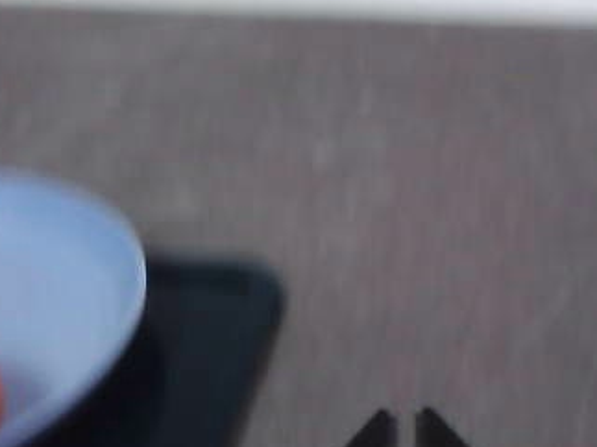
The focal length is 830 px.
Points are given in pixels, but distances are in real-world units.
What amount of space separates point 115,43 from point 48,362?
1.267ft

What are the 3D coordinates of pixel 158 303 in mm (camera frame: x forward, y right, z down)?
(361, -58, 34)

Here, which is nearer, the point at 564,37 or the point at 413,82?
the point at 413,82

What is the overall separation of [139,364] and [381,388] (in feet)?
0.305

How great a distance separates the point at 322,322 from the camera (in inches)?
13.78

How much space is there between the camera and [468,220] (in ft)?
1.355

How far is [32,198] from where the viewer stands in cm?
39.1

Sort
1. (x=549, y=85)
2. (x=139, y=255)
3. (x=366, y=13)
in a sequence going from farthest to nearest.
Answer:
(x=366, y=13), (x=549, y=85), (x=139, y=255)

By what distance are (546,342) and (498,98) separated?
25.2 cm

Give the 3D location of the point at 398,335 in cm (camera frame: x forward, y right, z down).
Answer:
(33.9, 4.1, 4.6)

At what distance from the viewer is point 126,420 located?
30.4 centimetres

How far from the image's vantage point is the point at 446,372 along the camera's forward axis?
31.8 cm

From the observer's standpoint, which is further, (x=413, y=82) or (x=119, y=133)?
(x=413, y=82)

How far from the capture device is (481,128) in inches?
19.90

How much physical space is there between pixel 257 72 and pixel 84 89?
0.115 meters

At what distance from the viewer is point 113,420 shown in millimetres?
304

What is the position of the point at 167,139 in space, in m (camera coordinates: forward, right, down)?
(0.508, -0.077, -0.050)

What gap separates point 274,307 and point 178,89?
0.873 ft

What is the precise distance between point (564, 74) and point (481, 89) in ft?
0.228

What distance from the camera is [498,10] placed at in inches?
27.63

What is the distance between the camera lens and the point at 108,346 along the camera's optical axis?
314 millimetres

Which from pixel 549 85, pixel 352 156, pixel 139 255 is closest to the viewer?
pixel 139 255

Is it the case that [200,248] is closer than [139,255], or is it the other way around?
[139,255]
